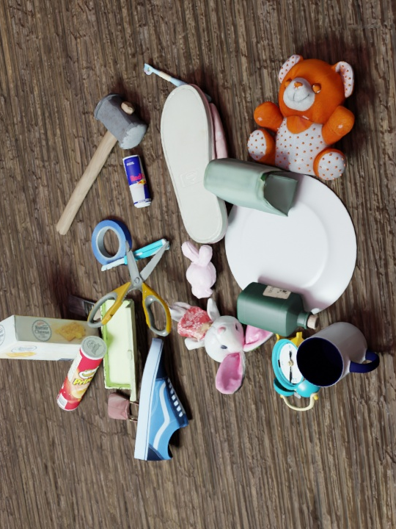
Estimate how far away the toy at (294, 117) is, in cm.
101.2
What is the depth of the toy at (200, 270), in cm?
119.0
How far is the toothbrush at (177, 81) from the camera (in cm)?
117.8
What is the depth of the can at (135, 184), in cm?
125.6
